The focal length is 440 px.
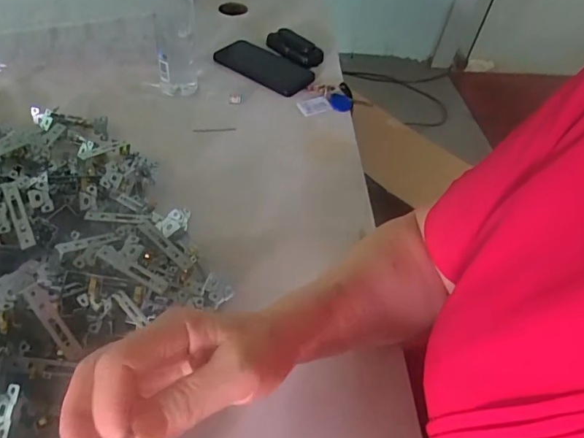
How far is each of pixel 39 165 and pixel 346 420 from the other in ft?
1.373

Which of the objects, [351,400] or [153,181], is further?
[153,181]

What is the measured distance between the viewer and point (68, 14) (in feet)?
2.157

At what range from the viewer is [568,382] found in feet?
0.770

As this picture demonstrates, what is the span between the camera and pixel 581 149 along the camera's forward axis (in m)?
0.244

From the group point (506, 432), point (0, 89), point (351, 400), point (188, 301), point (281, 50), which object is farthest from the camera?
point (281, 50)

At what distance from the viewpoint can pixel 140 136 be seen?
568 mm

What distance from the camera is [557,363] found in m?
0.238

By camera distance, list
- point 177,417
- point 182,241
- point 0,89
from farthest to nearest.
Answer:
point 0,89 → point 182,241 → point 177,417

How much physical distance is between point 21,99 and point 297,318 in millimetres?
570

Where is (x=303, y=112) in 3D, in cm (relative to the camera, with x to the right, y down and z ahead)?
(1.5, -16.1, 66.6)

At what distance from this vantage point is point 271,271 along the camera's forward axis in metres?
0.493

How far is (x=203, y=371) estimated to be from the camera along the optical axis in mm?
235

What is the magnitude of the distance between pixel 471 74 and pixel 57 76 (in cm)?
233.4

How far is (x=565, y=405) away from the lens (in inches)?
9.23

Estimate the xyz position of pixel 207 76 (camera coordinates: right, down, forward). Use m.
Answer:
(-0.141, -0.236, 0.715)

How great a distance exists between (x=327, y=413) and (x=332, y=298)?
99 millimetres

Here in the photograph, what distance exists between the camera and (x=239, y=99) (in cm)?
67.3

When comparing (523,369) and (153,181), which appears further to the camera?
(153,181)

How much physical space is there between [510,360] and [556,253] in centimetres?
6.2

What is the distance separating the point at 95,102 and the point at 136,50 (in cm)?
19.8

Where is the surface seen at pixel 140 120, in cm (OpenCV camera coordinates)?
(-21.3, -13.9, 59.8)

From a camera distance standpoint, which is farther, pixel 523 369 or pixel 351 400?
pixel 351 400
